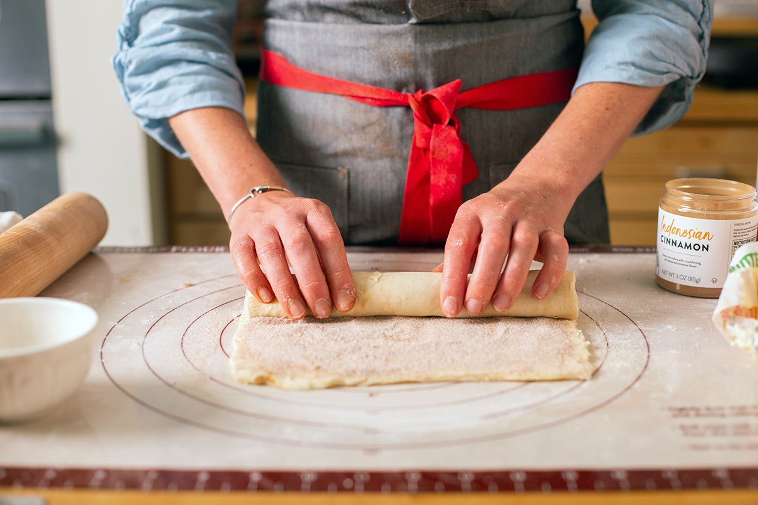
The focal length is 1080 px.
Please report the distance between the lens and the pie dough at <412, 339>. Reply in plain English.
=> The depth is 79.5cm.
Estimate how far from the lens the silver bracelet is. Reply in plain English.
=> Around 89.6cm.
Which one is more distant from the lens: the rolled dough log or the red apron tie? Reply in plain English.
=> Farther: the red apron tie
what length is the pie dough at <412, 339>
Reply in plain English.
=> 25.1cm.
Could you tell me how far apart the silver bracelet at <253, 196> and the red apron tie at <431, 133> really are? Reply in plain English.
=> roughly 17.4cm
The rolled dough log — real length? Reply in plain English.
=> close to 25.2cm
